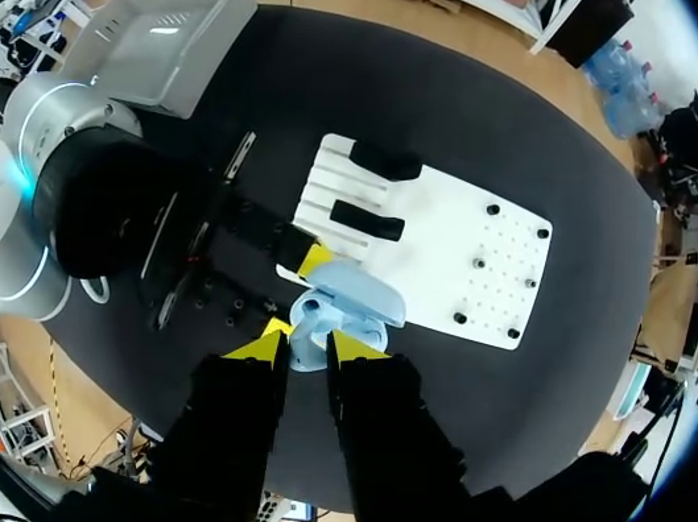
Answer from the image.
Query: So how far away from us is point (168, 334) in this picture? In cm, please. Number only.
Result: 28.6
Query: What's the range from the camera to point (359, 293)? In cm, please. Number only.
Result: 11.8
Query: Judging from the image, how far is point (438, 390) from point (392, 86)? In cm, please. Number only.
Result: 35.9
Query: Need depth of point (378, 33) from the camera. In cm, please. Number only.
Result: 27.5
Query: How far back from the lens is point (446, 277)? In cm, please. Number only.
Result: 27.9
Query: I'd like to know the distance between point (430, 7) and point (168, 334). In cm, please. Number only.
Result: 175.9
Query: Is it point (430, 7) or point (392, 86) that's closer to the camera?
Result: point (392, 86)
